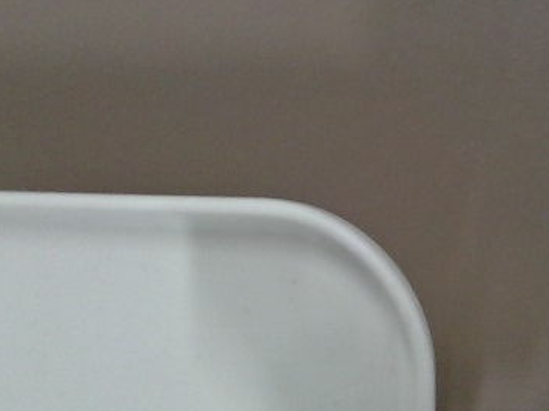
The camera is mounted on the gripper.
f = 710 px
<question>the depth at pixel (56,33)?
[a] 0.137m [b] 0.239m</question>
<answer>b</answer>
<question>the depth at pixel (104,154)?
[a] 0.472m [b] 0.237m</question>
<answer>b</answer>
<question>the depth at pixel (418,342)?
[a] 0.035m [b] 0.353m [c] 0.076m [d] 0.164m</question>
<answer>d</answer>
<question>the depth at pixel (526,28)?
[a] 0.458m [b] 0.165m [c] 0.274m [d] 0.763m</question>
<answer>b</answer>
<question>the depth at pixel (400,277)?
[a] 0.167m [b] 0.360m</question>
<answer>a</answer>
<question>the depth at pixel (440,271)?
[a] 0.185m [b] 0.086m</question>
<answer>a</answer>
